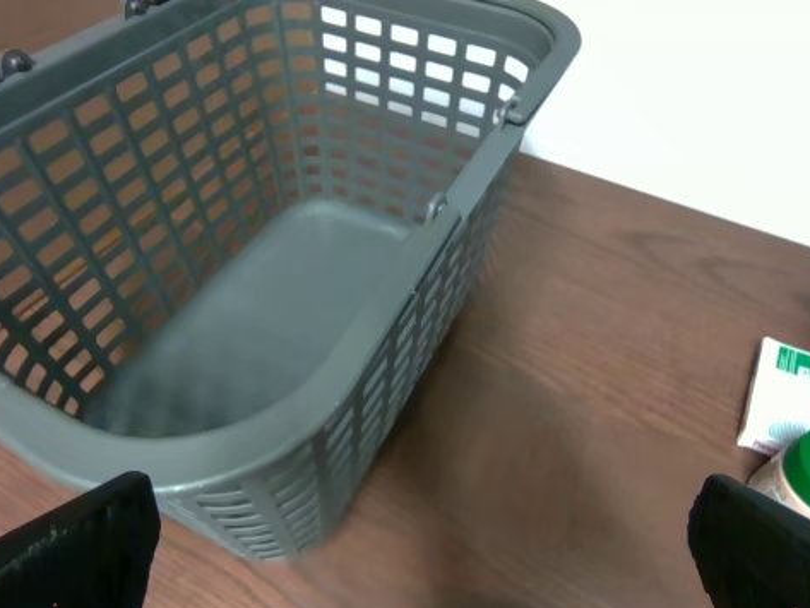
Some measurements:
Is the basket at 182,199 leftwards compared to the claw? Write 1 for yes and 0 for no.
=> 1
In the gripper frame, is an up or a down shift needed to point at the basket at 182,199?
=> It's down in the gripper's frame.
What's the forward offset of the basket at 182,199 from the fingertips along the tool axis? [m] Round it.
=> 0.40 m in the pointing direction.
